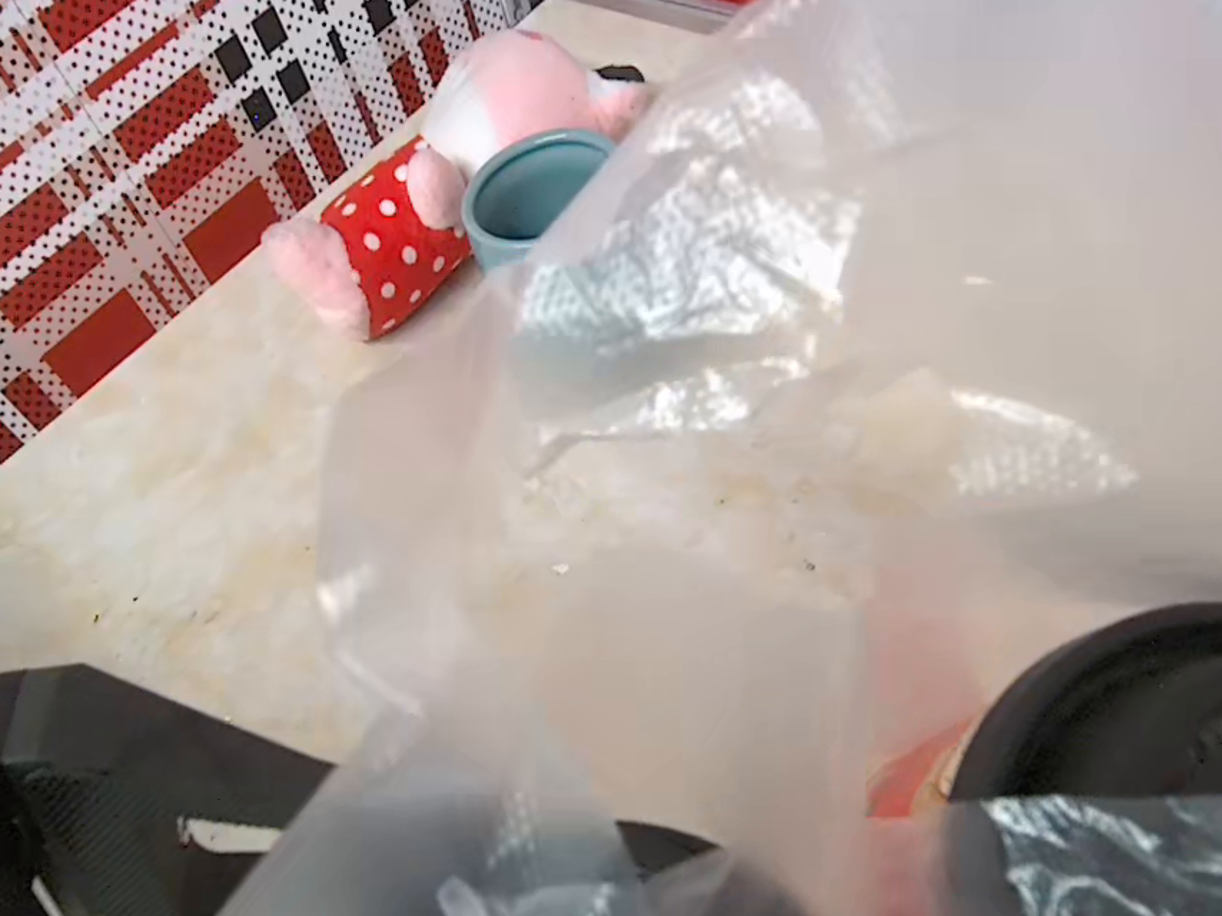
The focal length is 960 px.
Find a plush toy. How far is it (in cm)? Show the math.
Pixel: (371, 256)
Edges: (304, 298), (578, 61)
Size in pixels = sqrt((578 - 304)^2 + (298 - 61)^2) = 362 px
Real size: about 17.3 cm
Depth = focal length * real size / size in pixels = 960 * 17.3 / 362 = 45.9 cm
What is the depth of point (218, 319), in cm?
57.2
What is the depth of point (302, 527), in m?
0.460
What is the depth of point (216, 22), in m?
0.596
